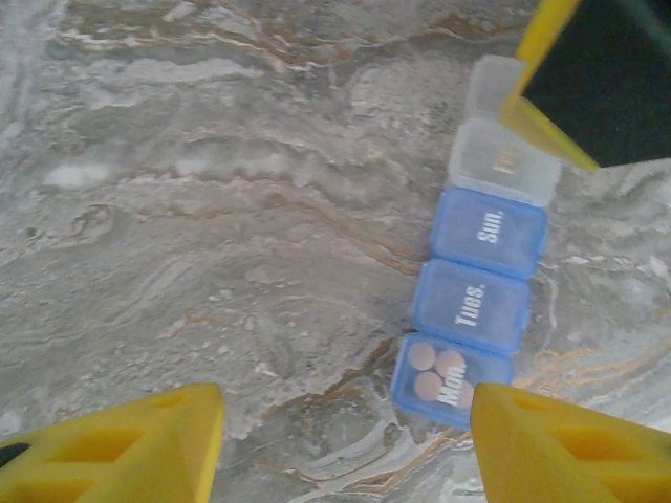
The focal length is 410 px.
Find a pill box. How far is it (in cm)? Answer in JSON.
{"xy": [477, 304], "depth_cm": 14.8}
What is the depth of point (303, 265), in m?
0.180
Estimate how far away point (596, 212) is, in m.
0.173
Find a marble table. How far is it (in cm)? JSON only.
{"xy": [211, 210], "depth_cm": 18.8}
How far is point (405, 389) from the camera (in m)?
0.147
